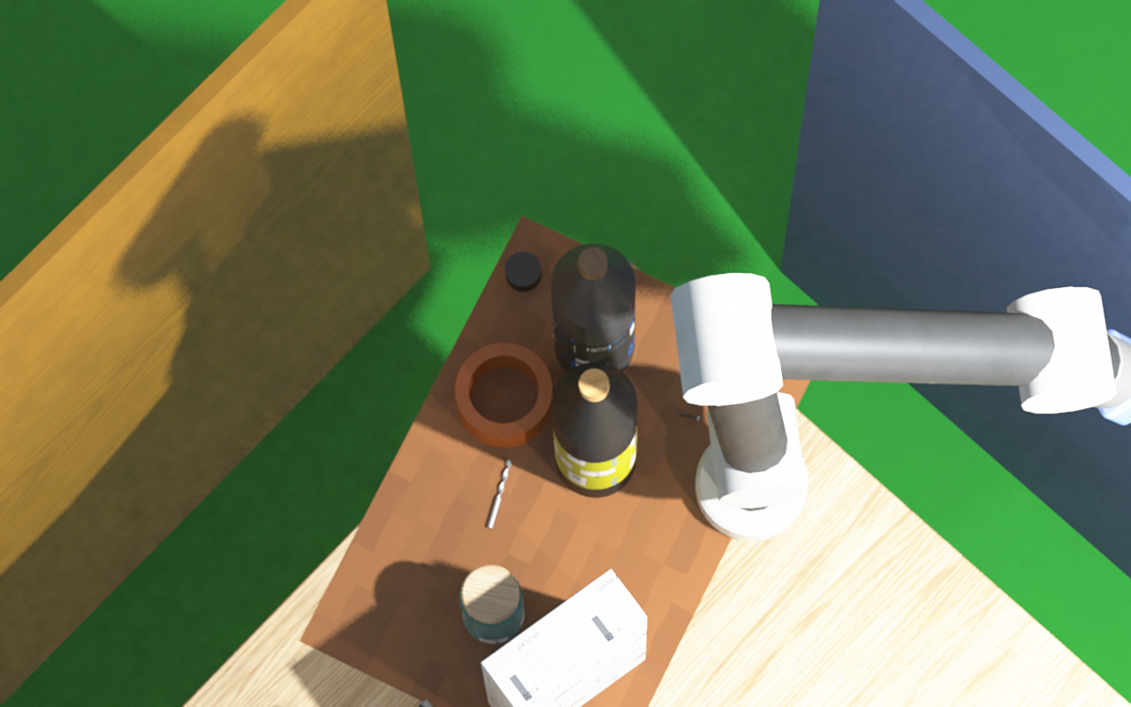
What's the camera's distance to pixel (573, 300)?
(a) 381 centimetres
(b) 603 centimetres
(c) 241 centimetres
-> a
quick q: pixel (527, 262) under 300 centimetres from the cam?
(a) Yes
(b) No
-> b
What's the distance to the box @ (570, 650) from the camera position?
(a) 226 centimetres
(b) 137 centimetres
(c) 618 centimetres
(d) 374 centimetres
-> d
